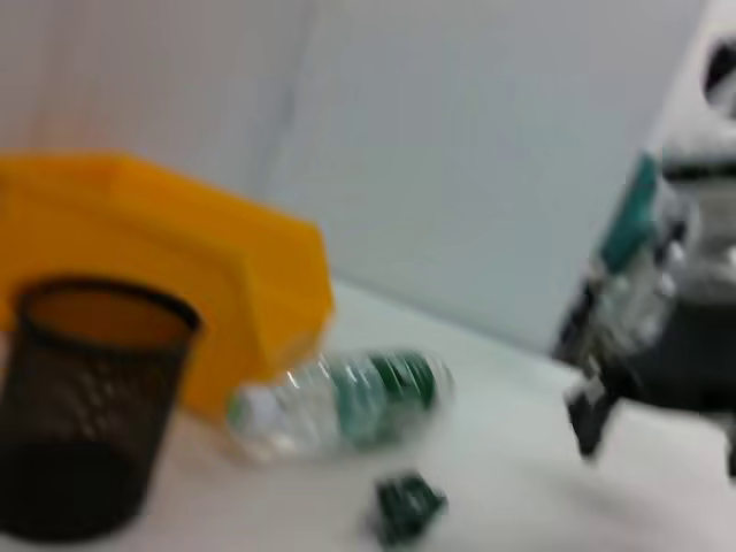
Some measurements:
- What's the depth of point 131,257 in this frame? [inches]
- Roughly 18.0 inches from the viewpoint.
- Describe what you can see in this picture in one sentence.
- A blurry view of a white surface holding a black mesh cup, a yellow-orange plastic bin, a clear plastic bottle with a green label lying on its side and a small dark green object, with part of a dark gripper at the right.
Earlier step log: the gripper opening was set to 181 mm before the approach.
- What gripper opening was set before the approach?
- 181 mm
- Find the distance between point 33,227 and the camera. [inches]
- 18.6 inches.
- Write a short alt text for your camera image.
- Blurry tabletop with a yellow bin, a black mesh cup and a plastic bottle on its side.
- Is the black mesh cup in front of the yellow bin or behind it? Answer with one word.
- Front
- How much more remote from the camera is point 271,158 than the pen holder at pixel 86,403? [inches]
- 21.7 inches more distance.
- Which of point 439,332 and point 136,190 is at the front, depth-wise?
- Closer: point 136,190
